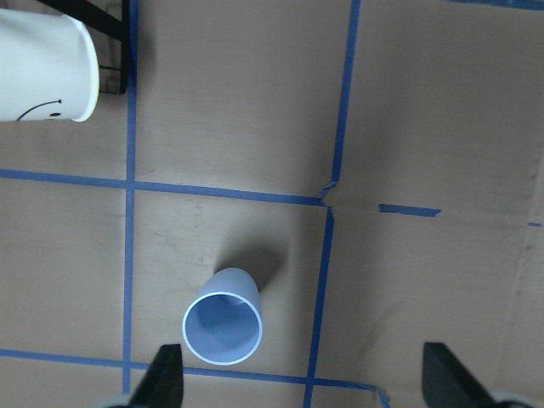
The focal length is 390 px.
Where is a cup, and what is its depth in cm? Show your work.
Position in the image: (222, 327)
Edge pixels: (201, 358), (254, 282)
Apparent span = √((254 − 201)² + (358 − 282)²) = 93 px
Physical span ≈ 9.9 cm
Depth = focal length × physical span ÷ apparent span = 390 × 9.9 ÷ 93 = 41.5 cm
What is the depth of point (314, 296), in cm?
49.0
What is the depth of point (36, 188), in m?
0.46
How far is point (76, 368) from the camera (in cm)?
51.0
